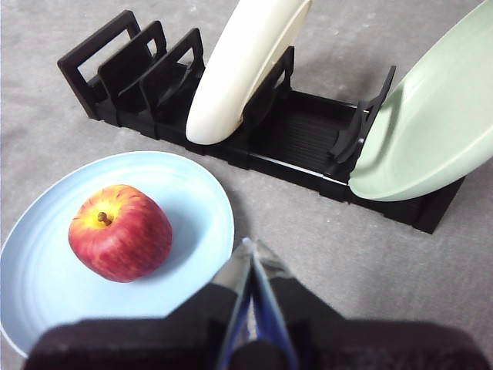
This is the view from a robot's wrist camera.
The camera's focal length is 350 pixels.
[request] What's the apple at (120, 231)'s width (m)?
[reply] 0.074
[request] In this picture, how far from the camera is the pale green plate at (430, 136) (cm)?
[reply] 27.5
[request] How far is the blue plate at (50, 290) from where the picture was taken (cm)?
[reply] 28.9
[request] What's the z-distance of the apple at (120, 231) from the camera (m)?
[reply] 0.242
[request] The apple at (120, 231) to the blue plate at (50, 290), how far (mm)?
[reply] 105
